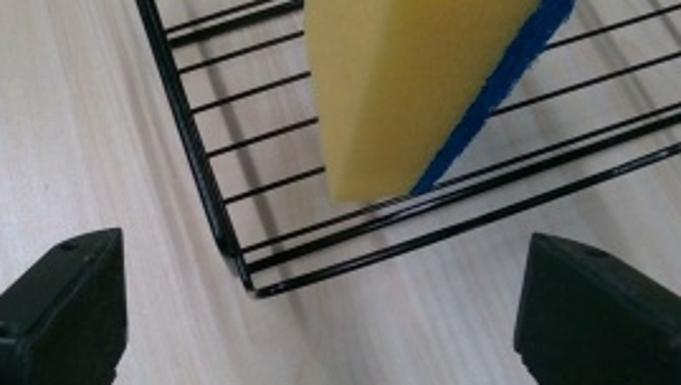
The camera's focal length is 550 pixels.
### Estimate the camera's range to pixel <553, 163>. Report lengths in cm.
about 23.2 cm

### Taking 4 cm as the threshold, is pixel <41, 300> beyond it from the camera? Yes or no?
yes

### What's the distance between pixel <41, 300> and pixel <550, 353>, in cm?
about 8.0 cm

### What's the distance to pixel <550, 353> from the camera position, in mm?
about 95 mm

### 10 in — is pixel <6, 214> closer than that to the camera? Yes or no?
yes

